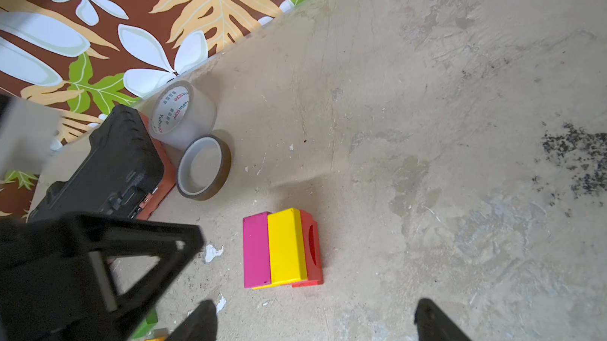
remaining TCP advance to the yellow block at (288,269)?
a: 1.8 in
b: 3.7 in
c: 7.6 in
b
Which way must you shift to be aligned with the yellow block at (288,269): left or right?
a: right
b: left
b
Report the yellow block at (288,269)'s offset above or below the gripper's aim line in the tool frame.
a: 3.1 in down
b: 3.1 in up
a
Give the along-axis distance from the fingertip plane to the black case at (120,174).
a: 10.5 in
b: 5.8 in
a
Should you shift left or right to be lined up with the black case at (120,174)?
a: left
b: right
a
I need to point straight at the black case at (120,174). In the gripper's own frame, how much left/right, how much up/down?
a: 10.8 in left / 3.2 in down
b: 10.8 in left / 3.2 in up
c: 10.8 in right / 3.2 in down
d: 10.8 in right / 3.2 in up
a
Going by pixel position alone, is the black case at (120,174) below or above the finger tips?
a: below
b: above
b
